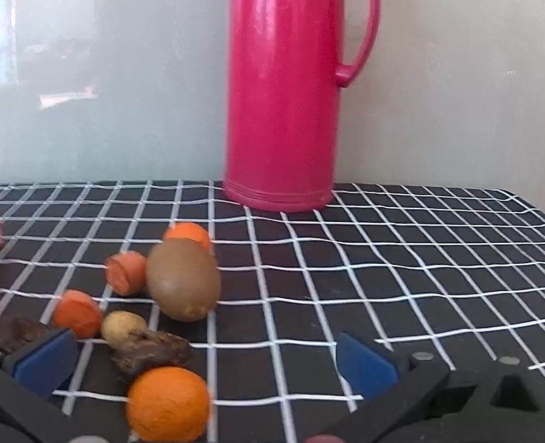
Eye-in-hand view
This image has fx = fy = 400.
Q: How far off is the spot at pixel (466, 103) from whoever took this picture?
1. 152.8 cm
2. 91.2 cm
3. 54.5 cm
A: 3. 54.5 cm
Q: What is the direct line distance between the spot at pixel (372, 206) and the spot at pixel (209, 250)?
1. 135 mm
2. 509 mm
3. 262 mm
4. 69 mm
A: 3. 262 mm
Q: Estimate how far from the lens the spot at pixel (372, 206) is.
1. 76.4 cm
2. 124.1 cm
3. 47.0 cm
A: 3. 47.0 cm
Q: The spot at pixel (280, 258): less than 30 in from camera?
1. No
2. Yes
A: 2. Yes
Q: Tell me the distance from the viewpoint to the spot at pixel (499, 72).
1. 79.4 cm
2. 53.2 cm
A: 2. 53.2 cm
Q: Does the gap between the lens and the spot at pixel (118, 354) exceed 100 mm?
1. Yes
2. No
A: 1. Yes
